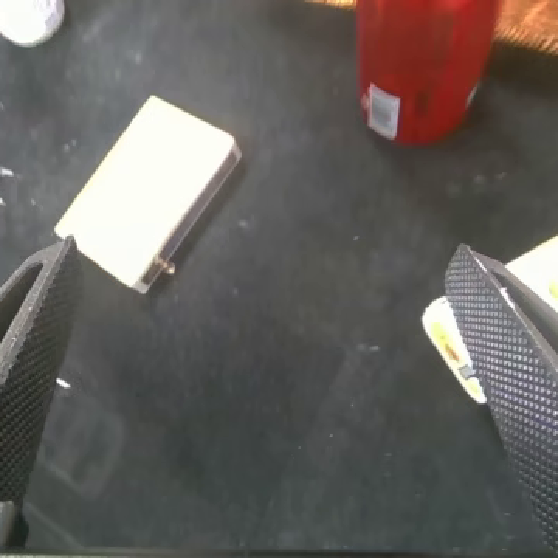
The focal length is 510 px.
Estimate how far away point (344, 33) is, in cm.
28.6
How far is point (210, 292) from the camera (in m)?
0.270
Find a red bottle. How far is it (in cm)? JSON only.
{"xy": [423, 37], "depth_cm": 19.3}
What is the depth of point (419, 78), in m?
0.213
